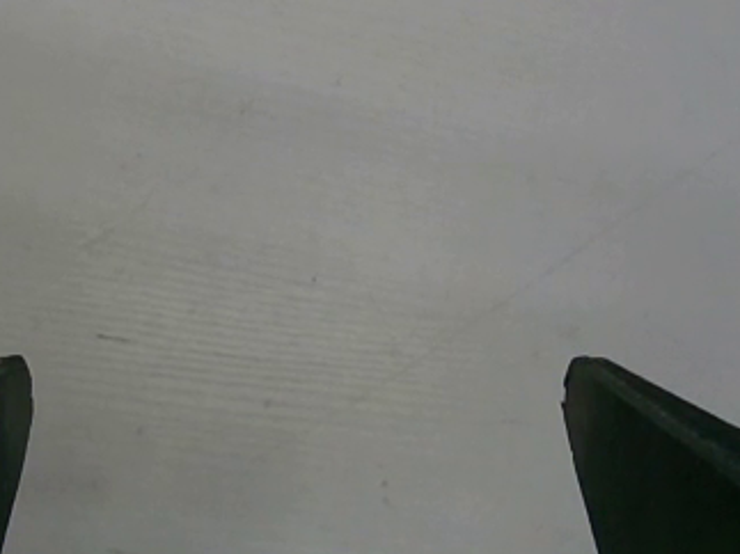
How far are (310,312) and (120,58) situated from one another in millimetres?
103

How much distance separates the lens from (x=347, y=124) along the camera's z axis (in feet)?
0.992

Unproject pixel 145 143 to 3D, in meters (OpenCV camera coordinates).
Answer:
(-0.072, -0.043, 0.284)

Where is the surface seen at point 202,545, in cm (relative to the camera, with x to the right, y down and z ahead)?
(-5.0, 8.0, 26.6)

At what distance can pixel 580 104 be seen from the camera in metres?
0.325

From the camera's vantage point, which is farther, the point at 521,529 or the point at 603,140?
the point at 603,140

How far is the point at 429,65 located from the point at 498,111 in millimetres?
29

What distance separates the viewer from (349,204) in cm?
29.7

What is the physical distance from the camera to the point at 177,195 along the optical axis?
0.284 metres

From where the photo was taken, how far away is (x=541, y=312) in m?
0.307

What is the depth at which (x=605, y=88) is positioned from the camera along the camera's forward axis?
0.329m

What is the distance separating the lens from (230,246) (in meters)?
0.285

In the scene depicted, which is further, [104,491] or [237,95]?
[237,95]

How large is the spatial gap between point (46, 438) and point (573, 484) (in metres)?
0.166

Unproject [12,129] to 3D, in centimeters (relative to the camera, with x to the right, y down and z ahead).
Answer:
(-11.2, -4.6, 27.4)

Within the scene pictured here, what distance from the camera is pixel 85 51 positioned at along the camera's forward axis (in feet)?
0.934

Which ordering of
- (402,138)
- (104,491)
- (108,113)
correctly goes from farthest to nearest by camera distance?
(402,138)
(108,113)
(104,491)

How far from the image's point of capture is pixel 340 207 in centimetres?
29.6

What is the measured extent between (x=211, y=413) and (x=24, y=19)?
0.140 meters

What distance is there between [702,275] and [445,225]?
95mm

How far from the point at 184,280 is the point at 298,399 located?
0.051 m

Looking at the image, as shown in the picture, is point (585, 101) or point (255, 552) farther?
point (585, 101)

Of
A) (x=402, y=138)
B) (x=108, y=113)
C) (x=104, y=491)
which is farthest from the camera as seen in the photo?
(x=402, y=138)
